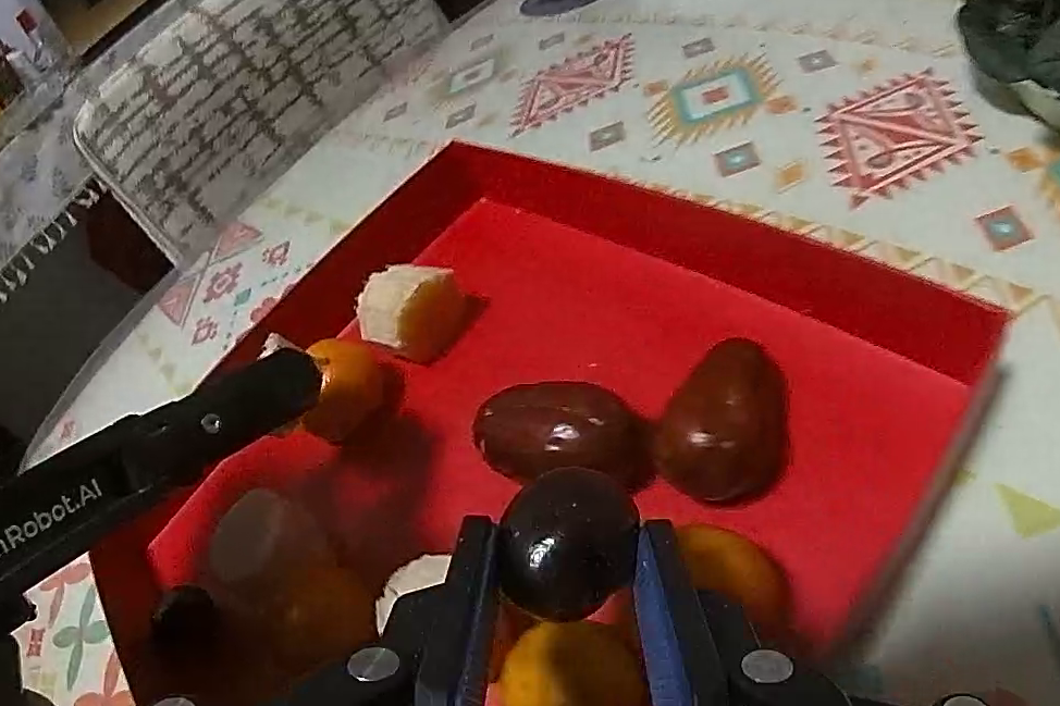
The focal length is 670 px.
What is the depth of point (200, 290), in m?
0.366
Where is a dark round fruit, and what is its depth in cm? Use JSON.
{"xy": [566, 537], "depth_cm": 11.2}
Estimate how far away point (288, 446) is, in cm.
24.4
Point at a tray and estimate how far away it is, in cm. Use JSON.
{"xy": [608, 283], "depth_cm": 23.6}
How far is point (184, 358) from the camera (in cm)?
32.6
